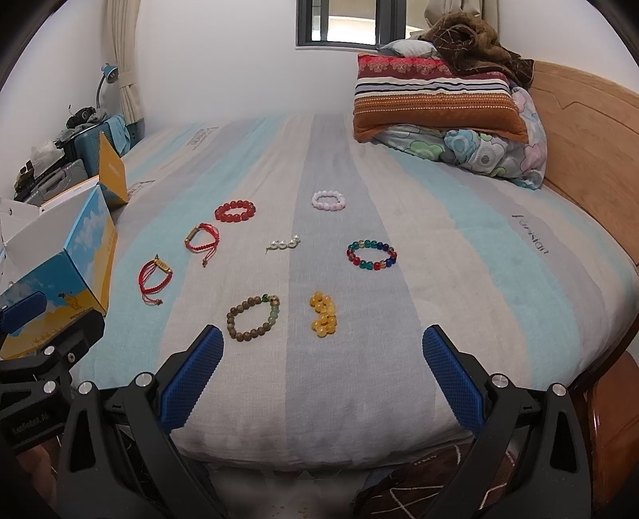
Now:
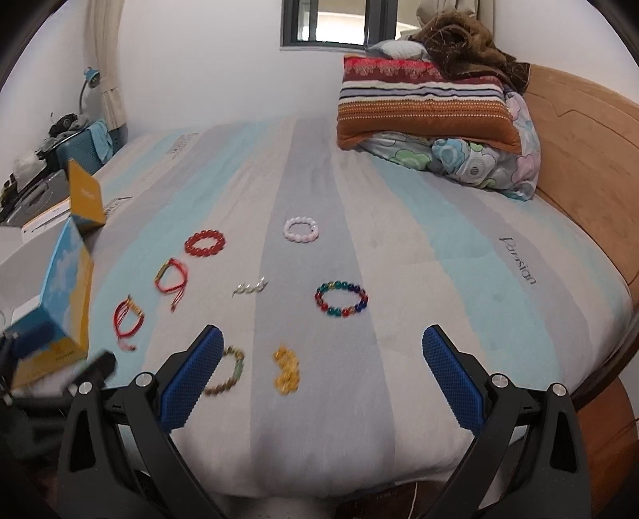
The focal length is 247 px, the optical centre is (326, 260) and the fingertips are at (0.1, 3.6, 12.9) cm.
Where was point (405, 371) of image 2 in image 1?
[438, 319]
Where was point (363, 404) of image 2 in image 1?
[402, 345]
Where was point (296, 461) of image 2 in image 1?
[335, 408]
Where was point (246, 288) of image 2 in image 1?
[280, 244]
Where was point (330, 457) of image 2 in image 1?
[372, 402]
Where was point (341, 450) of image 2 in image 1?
[383, 393]
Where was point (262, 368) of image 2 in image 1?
[299, 313]
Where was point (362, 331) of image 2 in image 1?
[394, 282]
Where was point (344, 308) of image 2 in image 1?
[375, 262]
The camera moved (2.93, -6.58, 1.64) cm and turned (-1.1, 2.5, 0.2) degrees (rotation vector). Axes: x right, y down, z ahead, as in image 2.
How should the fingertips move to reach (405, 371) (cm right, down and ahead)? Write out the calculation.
Same point in image 1: (438, 319)
Lens distortion: too large to triangulate
Estimated depth ≈ 25.1 cm
Right of the camera ≈ 9.0 cm
Down from the camera ≈ 12.6 cm
Offset = (right, down, depth) - fingertips = (9.0, 12.6, 25.1) - (0.1, 3.6, 12.9) = (8.9, 9.0, 12.2) cm
Would closing now pinch that exact spot? no
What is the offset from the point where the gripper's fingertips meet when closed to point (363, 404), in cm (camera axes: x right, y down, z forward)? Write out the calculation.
Same point in image 1: (402, 345)
Lens distortion: too large to triangulate
Estimated depth ≈ 22.2 cm
Right of the camera ≈ 3.8 cm
Down from the camera ≈ 14.8 cm
Offset = (right, down, depth) - fingertips = (3.8, 14.8, 22.2) - (0.1, 3.6, 12.9) = (3.7, 11.2, 9.3) cm
Would closing now pinch that exact spot? no
